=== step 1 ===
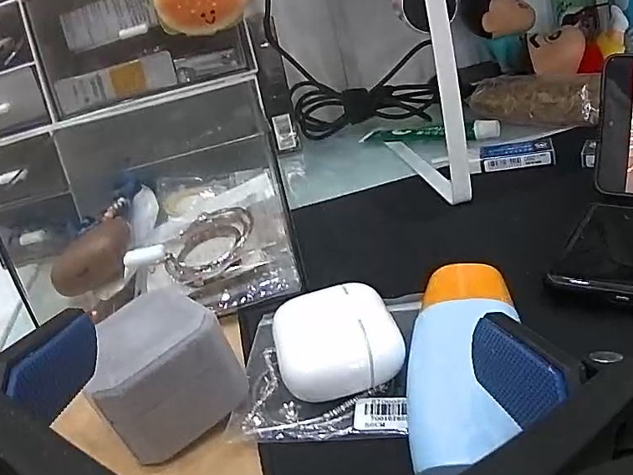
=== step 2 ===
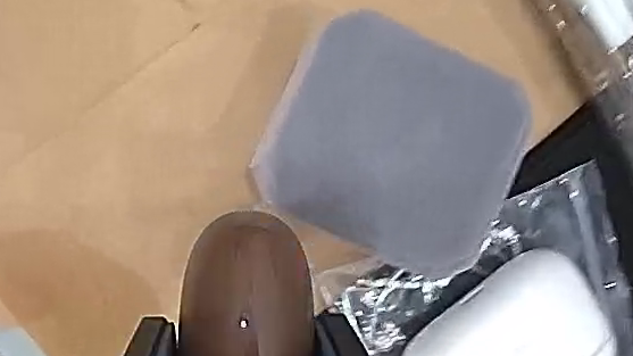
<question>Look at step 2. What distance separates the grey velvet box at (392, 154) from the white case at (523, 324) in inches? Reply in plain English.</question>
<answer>roughly 2.4 in</answer>
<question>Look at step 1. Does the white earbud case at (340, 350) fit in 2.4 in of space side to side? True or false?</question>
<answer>True</answer>
